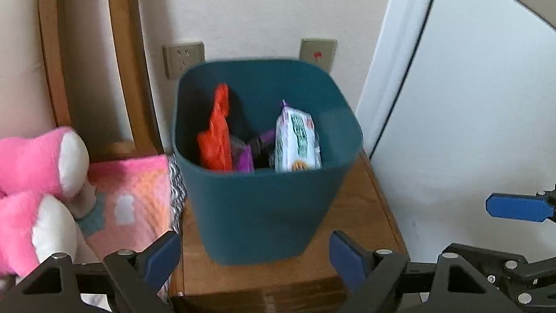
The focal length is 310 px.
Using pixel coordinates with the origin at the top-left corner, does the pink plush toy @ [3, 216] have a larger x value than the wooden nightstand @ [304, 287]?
no
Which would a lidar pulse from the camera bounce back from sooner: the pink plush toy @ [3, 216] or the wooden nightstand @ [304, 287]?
the pink plush toy
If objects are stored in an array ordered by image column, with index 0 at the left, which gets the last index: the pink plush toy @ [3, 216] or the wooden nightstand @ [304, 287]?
the wooden nightstand
